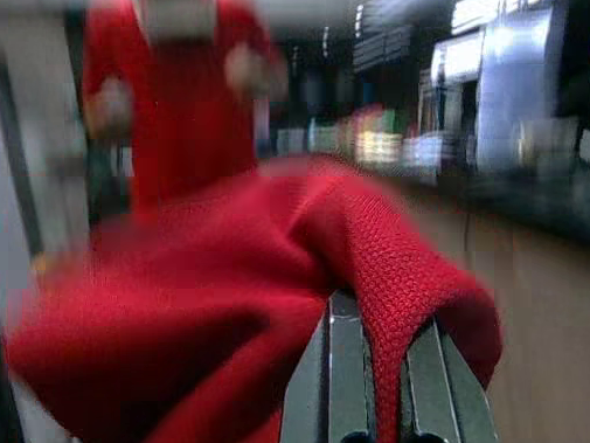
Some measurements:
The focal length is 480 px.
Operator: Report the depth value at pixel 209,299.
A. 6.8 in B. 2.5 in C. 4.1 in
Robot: C
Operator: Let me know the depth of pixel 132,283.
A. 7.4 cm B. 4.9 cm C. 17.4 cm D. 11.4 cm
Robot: D
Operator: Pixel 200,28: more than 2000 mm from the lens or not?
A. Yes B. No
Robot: B
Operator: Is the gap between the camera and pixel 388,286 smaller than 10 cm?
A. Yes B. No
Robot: A
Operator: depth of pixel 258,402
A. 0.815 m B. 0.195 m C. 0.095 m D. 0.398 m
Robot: C
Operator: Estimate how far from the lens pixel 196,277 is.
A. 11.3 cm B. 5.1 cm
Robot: A
